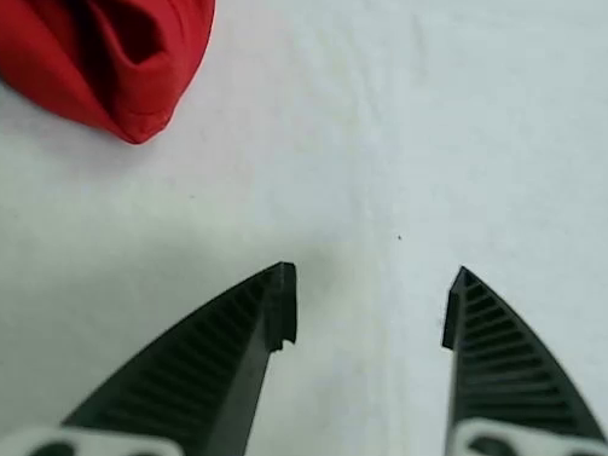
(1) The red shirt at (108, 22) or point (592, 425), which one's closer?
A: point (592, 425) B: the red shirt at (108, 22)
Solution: A
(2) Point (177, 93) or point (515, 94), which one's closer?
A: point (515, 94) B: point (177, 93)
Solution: B
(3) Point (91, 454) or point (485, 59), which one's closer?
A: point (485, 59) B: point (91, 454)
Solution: B
